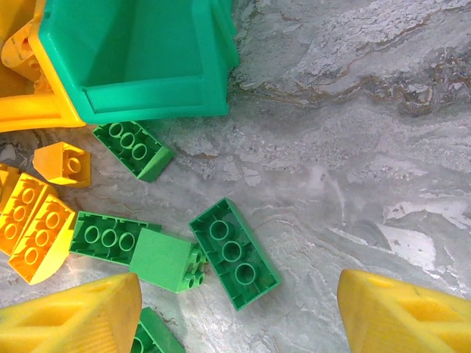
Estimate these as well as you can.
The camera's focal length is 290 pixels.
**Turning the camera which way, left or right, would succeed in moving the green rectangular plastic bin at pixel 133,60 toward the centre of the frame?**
left

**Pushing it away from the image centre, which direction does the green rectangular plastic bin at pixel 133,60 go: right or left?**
left

